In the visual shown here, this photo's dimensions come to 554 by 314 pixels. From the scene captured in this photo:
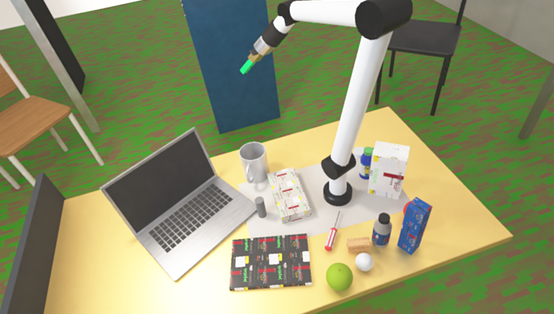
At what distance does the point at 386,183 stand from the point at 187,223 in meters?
0.637

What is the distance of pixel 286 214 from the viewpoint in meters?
1.069

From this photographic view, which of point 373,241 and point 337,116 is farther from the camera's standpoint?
point 337,116

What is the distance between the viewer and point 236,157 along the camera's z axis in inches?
52.19

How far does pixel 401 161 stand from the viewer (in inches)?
39.15

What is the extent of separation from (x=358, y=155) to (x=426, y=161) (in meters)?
0.232

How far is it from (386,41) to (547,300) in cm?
145.5

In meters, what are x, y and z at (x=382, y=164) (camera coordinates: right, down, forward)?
(0.311, 0.023, 1.029)

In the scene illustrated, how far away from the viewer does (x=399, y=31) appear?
89.68 inches

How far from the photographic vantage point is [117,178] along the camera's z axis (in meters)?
1.012

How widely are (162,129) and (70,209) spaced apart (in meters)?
1.387

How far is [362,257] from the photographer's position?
933 millimetres

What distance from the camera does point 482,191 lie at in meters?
1.870

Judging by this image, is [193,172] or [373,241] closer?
[373,241]

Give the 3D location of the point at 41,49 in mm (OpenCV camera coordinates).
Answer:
(-1445, -660, 2129)

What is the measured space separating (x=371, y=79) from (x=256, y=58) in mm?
557

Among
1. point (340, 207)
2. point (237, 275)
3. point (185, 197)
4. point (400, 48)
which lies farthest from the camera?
point (400, 48)

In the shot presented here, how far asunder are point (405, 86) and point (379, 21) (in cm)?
217.3

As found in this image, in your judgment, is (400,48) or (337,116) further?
(337,116)

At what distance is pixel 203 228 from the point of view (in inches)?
43.05

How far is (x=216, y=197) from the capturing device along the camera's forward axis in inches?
46.35

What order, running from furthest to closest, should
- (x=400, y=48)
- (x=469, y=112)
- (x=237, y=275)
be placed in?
(x=469, y=112), (x=400, y=48), (x=237, y=275)

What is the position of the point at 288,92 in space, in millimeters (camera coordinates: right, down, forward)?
(89, -507, 2724)
